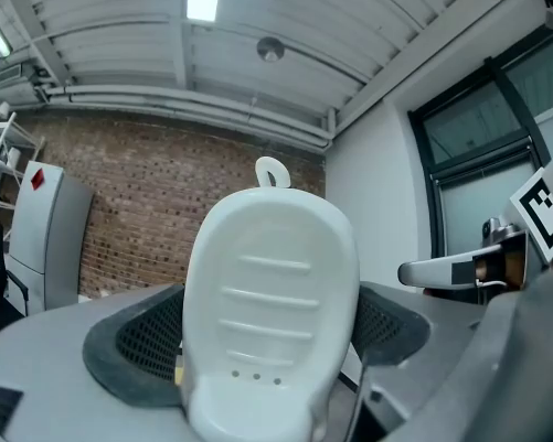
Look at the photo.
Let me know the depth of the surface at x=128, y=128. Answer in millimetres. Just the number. 1243
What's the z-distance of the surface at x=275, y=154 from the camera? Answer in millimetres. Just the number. 1863
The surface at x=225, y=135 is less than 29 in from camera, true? No.
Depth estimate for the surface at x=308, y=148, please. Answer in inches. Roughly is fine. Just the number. 77
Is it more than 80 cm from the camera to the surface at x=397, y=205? Yes.
